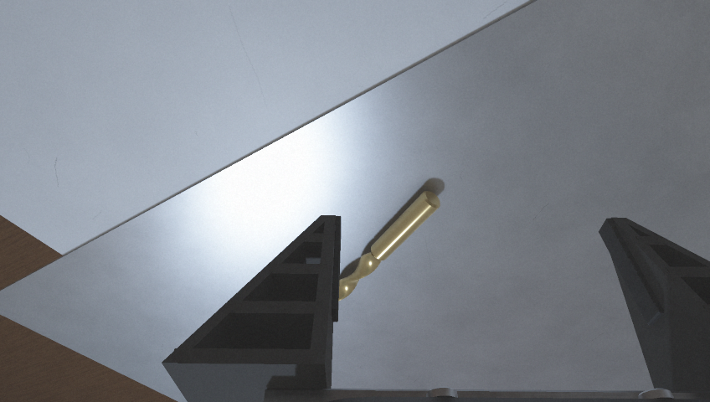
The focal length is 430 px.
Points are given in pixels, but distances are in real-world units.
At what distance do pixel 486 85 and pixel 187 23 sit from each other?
13.4cm

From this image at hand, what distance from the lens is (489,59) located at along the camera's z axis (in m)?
0.191

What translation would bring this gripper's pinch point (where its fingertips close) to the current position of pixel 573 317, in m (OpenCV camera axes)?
(0.133, 0.082, 0.211)

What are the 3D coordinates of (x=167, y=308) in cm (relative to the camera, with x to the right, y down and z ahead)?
(-14.2, 8.1, 32.9)

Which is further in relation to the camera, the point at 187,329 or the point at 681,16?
the point at 187,329

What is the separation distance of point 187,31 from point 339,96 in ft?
0.234

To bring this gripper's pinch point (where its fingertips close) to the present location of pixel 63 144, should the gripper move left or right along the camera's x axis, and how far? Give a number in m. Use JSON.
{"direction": "left", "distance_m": 0.185}

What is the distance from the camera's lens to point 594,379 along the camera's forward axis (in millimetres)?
393

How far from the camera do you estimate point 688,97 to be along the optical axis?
201 mm

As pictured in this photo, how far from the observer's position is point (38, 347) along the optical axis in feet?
7.467

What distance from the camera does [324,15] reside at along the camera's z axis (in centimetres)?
18.1

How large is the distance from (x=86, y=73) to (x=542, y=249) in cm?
27.0

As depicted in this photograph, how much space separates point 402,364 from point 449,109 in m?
0.255

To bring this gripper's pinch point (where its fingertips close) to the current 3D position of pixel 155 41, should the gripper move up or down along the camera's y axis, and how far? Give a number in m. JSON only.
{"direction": "up", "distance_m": 0.076}

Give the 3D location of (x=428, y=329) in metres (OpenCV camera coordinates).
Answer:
(0.058, 0.101, 0.342)

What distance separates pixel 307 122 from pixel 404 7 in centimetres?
7.1

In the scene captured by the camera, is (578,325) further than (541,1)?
Yes

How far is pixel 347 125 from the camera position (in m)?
0.216

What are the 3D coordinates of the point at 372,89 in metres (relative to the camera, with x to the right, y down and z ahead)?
(0.008, -0.052, 0.203)

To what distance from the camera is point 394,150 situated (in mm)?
225

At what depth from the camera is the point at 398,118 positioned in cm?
21.2

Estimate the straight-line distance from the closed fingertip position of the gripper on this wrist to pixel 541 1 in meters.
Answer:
0.113

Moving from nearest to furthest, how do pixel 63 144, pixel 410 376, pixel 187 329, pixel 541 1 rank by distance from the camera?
1. pixel 541 1
2. pixel 63 144
3. pixel 187 329
4. pixel 410 376

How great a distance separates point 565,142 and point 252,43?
15.9 cm

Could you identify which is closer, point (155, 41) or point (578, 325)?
point (155, 41)

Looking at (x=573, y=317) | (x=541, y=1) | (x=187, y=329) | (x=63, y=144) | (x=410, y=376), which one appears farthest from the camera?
(x=410, y=376)

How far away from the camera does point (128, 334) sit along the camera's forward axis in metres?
0.357
